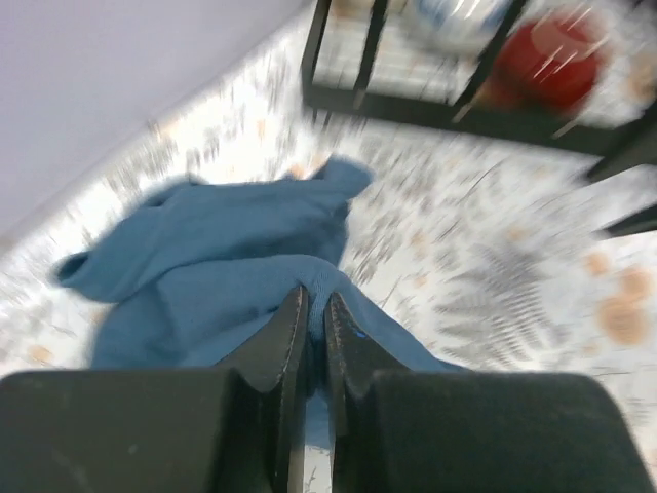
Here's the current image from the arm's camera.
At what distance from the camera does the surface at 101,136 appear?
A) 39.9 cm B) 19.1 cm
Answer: A) 39.9 cm
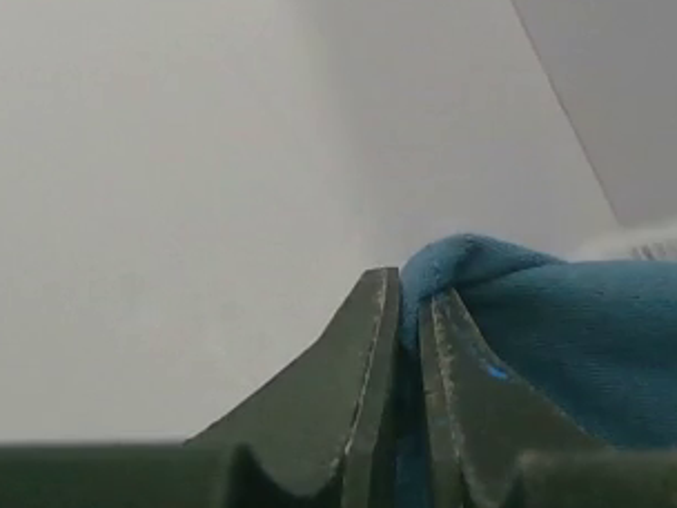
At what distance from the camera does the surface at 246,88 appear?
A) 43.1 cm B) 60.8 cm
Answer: A) 43.1 cm
